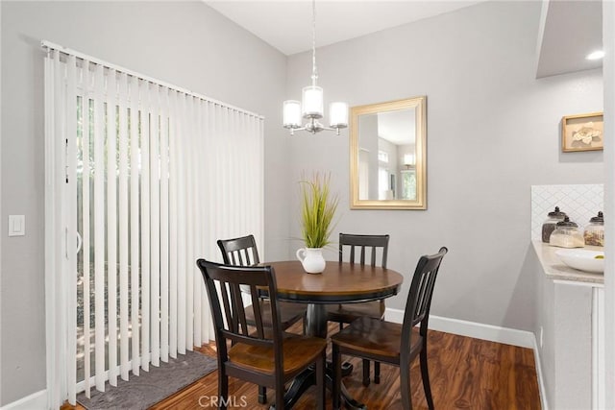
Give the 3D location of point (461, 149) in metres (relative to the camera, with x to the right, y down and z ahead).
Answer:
(1.42, -0.51, 3.17)

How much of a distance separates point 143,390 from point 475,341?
8.79 feet

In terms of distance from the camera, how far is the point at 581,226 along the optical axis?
2.67m

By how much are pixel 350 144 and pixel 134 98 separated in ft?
7.09

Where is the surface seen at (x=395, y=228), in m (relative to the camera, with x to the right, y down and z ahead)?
(0.90, 0.24, 3.52)

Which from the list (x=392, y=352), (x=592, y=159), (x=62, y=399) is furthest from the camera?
(x=592, y=159)

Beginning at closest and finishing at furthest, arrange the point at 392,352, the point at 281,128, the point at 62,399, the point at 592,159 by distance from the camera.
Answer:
the point at 392,352 < the point at 62,399 < the point at 592,159 < the point at 281,128

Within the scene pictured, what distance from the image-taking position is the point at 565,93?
274 cm

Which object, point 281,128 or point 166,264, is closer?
point 166,264

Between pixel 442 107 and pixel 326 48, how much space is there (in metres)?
1.52

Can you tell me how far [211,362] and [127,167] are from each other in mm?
1600

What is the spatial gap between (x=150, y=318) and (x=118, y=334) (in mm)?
224

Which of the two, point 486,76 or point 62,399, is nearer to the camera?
point 62,399

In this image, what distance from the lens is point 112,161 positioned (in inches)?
91.2

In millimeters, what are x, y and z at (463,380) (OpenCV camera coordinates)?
(1079, 1215, 2375)

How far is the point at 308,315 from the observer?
223 centimetres

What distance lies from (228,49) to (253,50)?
40 cm

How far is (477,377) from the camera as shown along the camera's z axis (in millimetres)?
2412

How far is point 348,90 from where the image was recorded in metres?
3.78

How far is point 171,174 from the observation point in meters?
2.73

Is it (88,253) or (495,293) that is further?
(495,293)

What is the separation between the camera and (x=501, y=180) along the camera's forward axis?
3.00 meters

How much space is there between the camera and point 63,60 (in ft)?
6.84
